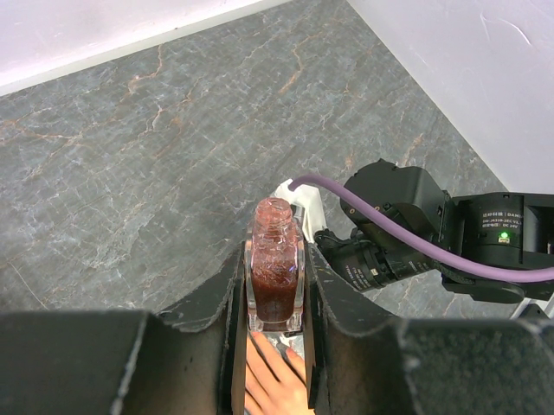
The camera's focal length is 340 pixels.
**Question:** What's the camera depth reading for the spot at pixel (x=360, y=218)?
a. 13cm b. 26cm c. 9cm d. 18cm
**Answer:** b

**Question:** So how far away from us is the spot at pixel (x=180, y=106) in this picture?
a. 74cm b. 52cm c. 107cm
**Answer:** b

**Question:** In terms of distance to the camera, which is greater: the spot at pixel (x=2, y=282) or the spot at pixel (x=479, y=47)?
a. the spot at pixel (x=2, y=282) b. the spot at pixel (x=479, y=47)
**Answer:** b

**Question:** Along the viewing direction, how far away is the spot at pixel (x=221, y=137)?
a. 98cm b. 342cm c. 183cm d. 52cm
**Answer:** d

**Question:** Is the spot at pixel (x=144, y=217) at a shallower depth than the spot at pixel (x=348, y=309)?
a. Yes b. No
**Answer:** b

